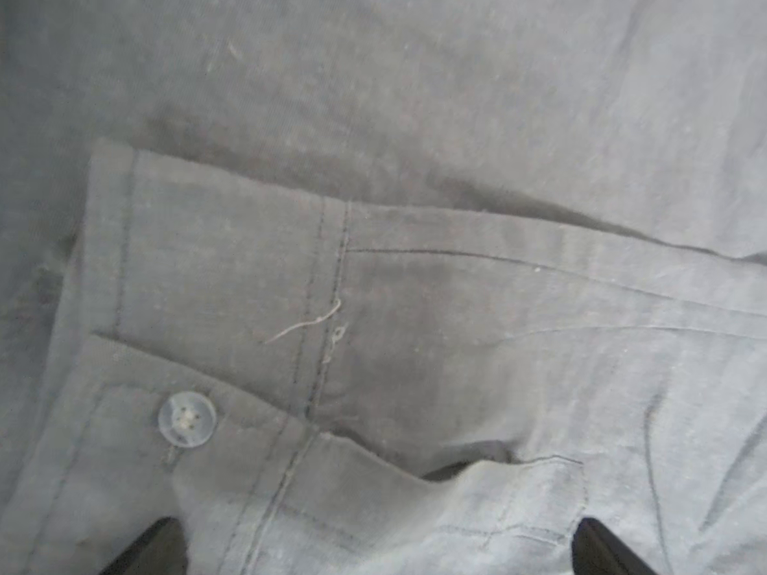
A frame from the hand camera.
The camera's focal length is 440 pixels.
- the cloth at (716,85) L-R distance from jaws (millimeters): right 107
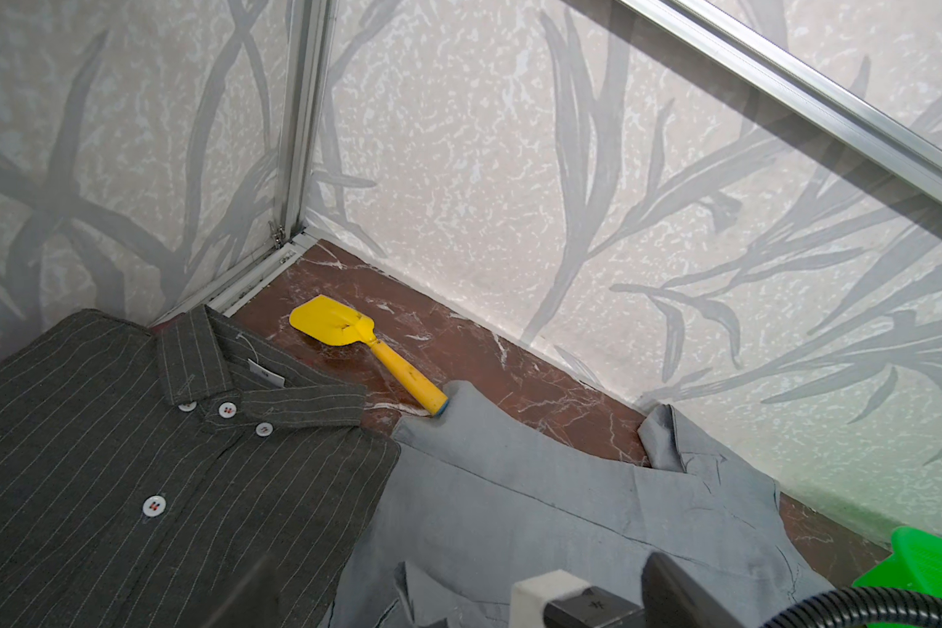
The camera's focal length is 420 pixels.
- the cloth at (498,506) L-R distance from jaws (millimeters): right 41
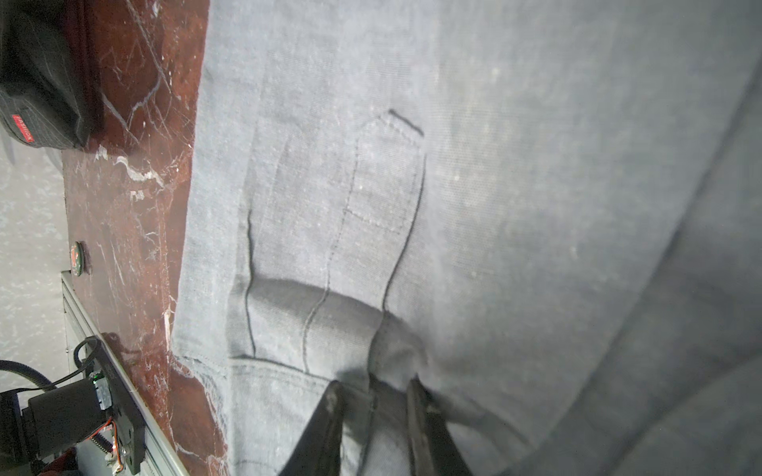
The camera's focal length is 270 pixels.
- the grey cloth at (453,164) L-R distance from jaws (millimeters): right 24
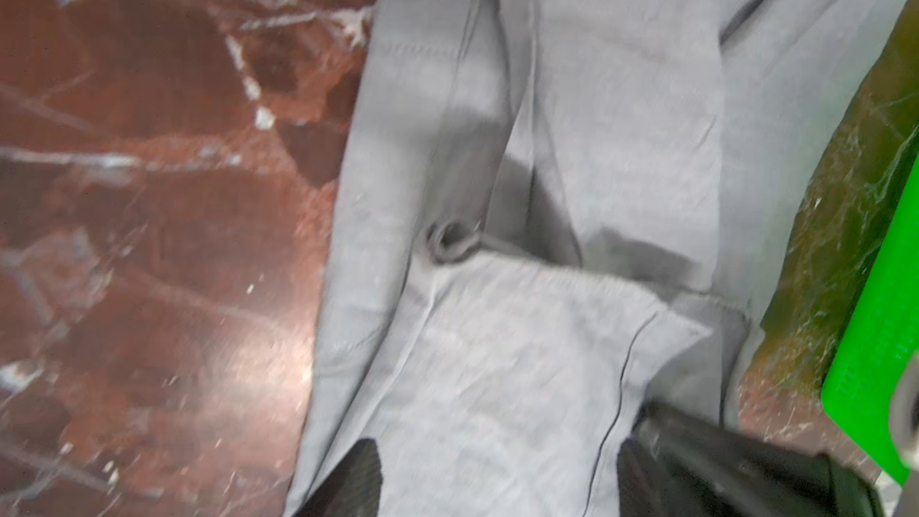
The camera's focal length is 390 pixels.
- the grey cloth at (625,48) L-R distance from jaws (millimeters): right 47
